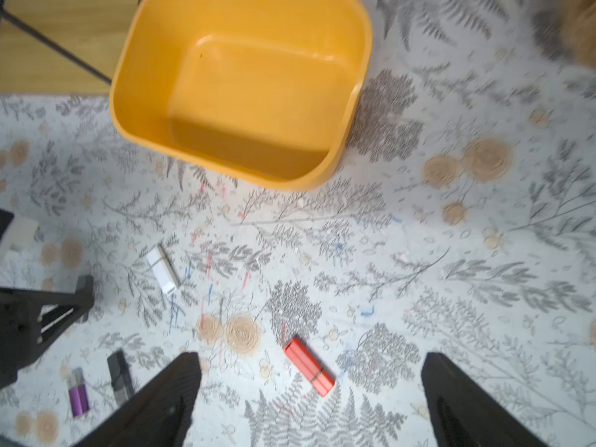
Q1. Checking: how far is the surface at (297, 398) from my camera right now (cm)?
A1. 24.9

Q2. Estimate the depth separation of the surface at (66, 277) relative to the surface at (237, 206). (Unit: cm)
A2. 6.1

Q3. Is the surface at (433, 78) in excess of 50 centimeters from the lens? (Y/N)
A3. N

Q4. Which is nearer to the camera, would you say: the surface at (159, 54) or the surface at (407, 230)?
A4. surface at (407, 230)

